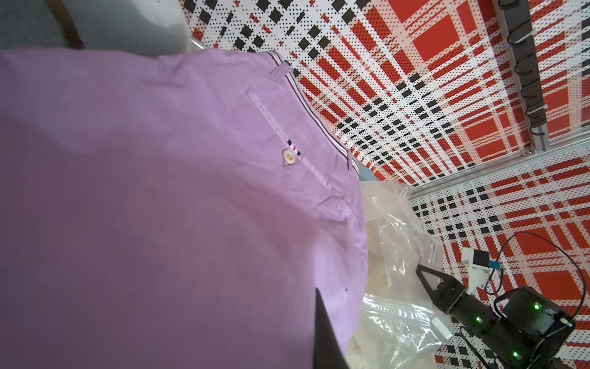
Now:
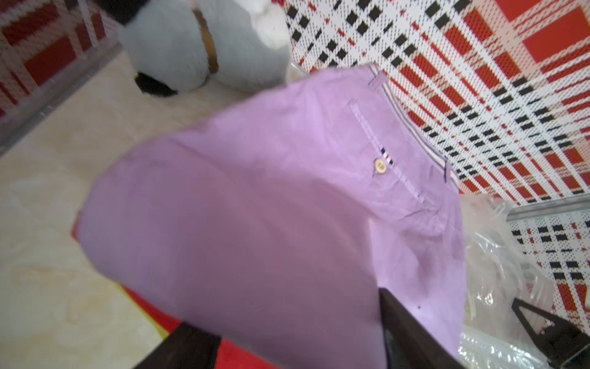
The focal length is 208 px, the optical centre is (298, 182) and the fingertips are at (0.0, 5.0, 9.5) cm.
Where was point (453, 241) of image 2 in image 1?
[356, 223]
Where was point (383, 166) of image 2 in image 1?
[292, 157]
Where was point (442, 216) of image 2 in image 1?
[347, 201]
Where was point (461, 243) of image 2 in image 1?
[363, 224]
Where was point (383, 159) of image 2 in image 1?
[290, 150]
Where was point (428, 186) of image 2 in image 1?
[334, 174]
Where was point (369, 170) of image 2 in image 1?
[279, 161]
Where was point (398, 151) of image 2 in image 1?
[305, 143]
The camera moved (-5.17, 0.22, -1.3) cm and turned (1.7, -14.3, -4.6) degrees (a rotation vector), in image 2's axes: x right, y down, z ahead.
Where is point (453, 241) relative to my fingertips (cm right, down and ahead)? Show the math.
Match in image 1: (356, 223)
Lens distortion: small
With the camera's turn undone = (356, 223) rotated by (-1.7, 14.3, 4.6) degrees = (414, 242)
Shift in x = 414 − 453 = -39 px
Pixels from centre = 414 − 298 = 116 px
Depth = (focal length × move right − pixels from centre × move ahead) / shift = (208 × (-5.17) − 116 × (-1.3)) / (-39) = (-1075.36 − (-150.8)) / (-39) = -924.56 / (-39) = 23.7 cm
Right of the camera ≈ 17.7 cm
Down from the camera ≈ 6.4 cm
From the fingertips = (right, down, depth) − fingertips = (17.7, 6.4, 23.7) − (0.0, 5.0, 9.5) = (17.7, 1.4, 14.2) cm
Between the fingers? no
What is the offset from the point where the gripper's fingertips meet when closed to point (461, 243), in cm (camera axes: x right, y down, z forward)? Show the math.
Match in image 1: (363, 224)
Lens distortion: small
With the camera's turn undone = (363, 224) rotated by (-1.7, 14.3, 4.6) degrees = (422, 244)
Shift in x = 422 − 461 = -39 px
Pixels from centre = 422 − 298 = 124 px
Depth = (focal length × move right − pixels from centre × move ahead) / shift = (208 × (-5.17) − 124 × (-1.3)) / (-39) = (-1075.36 − (-161.2)) / (-39) = -914.16 / (-39) = 23.4 cm
Right of the camera ≈ 18.4 cm
Down from the camera ≈ 6.4 cm
From the fingertips = (right, down, depth) − fingertips = (18.4, 6.4, 23.4) − (0.0, 5.0, 9.5) = (18.4, 1.4, 13.9) cm
Between the fingers? no
